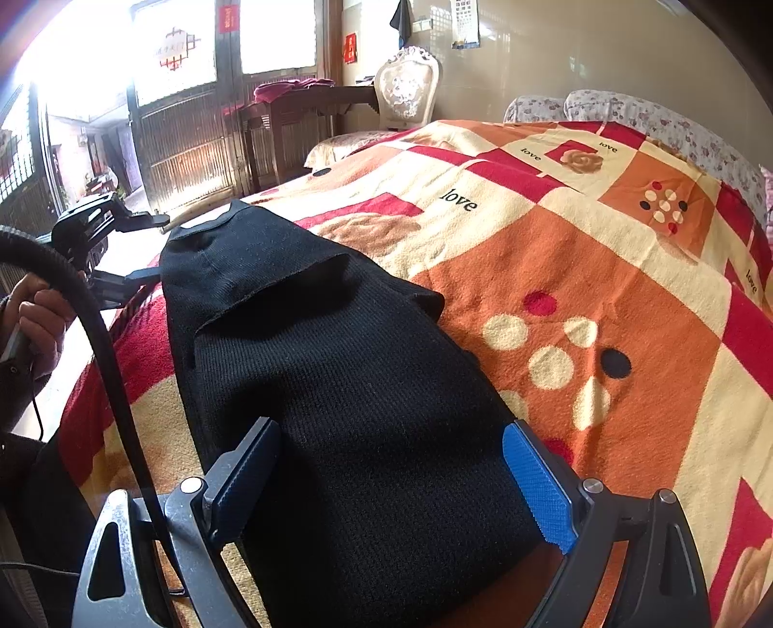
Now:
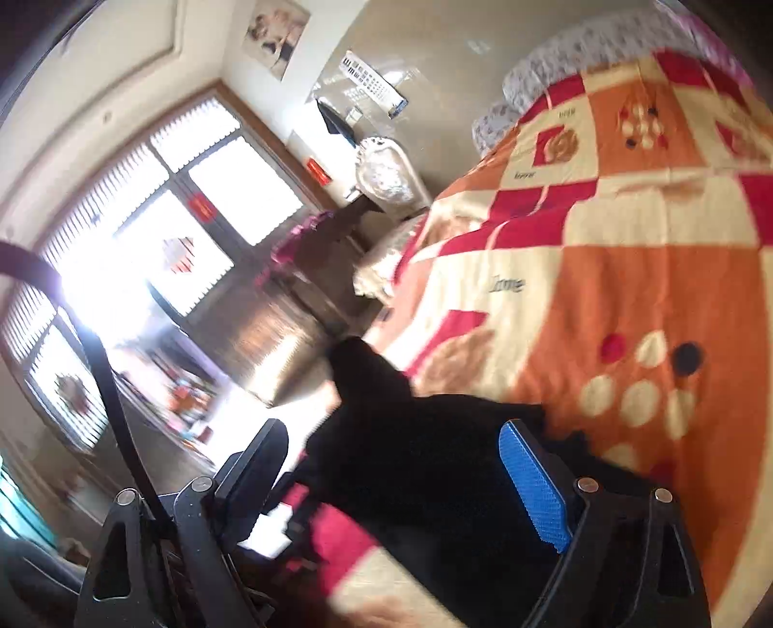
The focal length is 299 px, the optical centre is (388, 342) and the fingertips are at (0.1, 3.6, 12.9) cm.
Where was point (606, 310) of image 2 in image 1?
[551, 271]
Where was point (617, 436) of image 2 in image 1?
[514, 383]
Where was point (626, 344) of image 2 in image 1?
[557, 309]
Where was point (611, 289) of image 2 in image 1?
[566, 260]
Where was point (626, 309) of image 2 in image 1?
[572, 284]
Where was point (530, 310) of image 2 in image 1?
[469, 228]
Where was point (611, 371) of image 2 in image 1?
[531, 320]
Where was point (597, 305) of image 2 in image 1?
[544, 262]
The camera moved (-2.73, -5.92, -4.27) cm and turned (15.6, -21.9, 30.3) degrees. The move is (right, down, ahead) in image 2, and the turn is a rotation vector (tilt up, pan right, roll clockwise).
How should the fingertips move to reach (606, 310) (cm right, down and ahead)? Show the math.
Same point in image 1: (551, 271)
Lens distortion: too large to triangulate
Depth by eye: about 22.4 cm
Right of the camera: about 20.4 cm
Down from the camera: about -3.0 cm
From the fingertips = (right, down, depth) - fingertips = (20.4, -3.0, 22.4) - (0.1, 3.6, 12.9) = (20.3, -6.6, 9.5) cm
If I closed now, would that point be between the fingertips? no
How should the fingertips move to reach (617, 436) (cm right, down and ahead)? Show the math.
Same point in image 1: (514, 383)
Lens distortion: too large to triangulate
Depth by eye: about 15.3 cm
Right of the camera: about 15.7 cm
Down from the camera: about 6.5 cm
From the fingertips = (right, down, depth) - fingertips = (15.7, 6.5, 15.3) - (0.1, 3.6, 12.9) = (15.6, 2.9, 2.4) cm
If I closed now, would that point be between the fingertips? no
